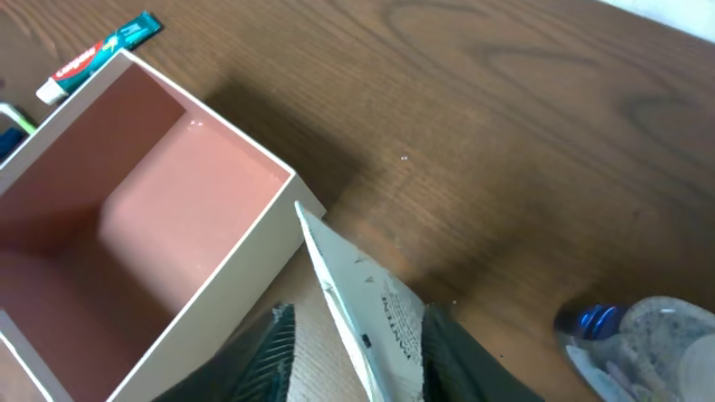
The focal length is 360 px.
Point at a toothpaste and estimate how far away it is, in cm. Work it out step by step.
Pixel: (142, 27)
Endpoints: (40, 98), (153, 18)
Size in the image = sqrt((153 - 40)^2 + (98 - 18)^2) = 138 px
Physical size ≈ 14.6 cm
Distance = focal length * physical size / size in the image = 360 * 14.6 / 138 = 38.1 cm
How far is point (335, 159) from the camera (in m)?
0.33
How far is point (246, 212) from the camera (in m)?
0.32
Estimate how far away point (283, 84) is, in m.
0.36
